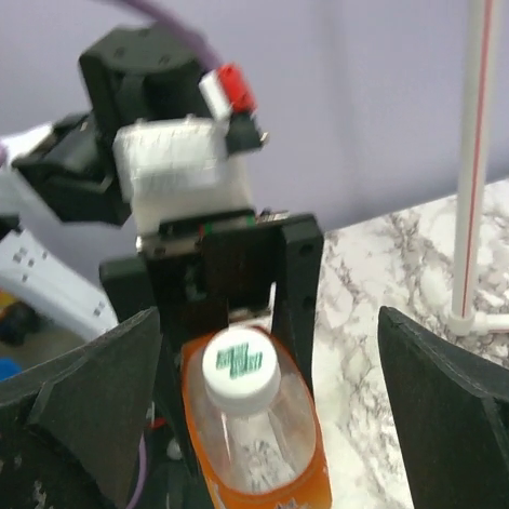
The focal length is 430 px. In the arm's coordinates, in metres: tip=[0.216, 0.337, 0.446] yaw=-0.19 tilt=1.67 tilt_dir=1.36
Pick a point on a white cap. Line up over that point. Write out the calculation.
White cap: at (241, 370)
Spot straight below the gripper: (284, 360)
Offset right in the image: about -0.016 m
Offset up in the image: about -0.005 m
Image right, in the arm's axes = (cos(yaw), sin(yaw)) = (cos(-0.19), sin(-0.19)) = (0.982, -0.189)
Image up, in the arm's axes = (-sin(yaw), cos(yaw)) = (0.189, 0.982)
Move = offset right * image right + offset up * image up = -0.016 * (0.982, -0.189) + (-0.005) * (0.189, 0.982) = (-0.017, -0.002) m
Goal = tip + move = (0.216, 0.337) + (-0.017, -0.002) = (0.199, 0.335) m
Distance to move = sqrt((-0.017)^2 + (-0.002)^2) = 0.017 m
Lined up already (within 0.02 m)? 0.017 < 0.02, so yes
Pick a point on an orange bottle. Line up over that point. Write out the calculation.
Orange bottle: at (253, 424)
Spot straight below the gripper: (284, 360)
Offset right in the image: about -0.021 m
Offset up in the image: about -0.010 m
Image right, in the arm's axes = (cos(yaw), sin(yaw)) = (cos(-0.19), sin(-0.19)) = (0.982, -0.189)
Image up, in the arm's axes = (-sin(yaw), cos(yaw)) = (0.189, 0.982)
Move = offset right * image right + offset up * image up = -0.021 * (0.982, -0.189) + (-0.010) * (0.189, 0.982) = (-0.023, -0.006) m
Goal = tip + move = (0.216, 0.337) + (-0.023, -0.006) = (0.193, 0.331) m
Distance to move = sqrt((-0.023)^2 + (-0.006)^2) = 0.024 m
Lined up already (within 0.02 m)? 0.024 >= 0.02, so no
